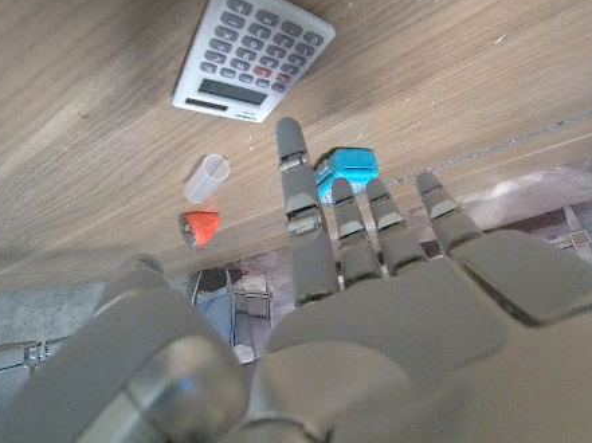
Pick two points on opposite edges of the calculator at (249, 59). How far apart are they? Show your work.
Physical size ≈ 5.5 cm
Opposite edges: (195, 37), (298, 79)
Size in the image = √((298 − 195)² + (79 − 37)²) = 111 px
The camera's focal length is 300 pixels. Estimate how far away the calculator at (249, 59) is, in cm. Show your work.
Depth = focal length × physical size ÷ size in the image = 300 × 5.5 ÷ 111 = 14.9 cm
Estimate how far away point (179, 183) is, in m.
0.29
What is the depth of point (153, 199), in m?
0.32
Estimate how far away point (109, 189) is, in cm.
27.7
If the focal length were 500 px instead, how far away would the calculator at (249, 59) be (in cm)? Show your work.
Depth = focal length × physical size ÷ size in the image = 500 × 5.5 ÷ 111 = 24.8 cm
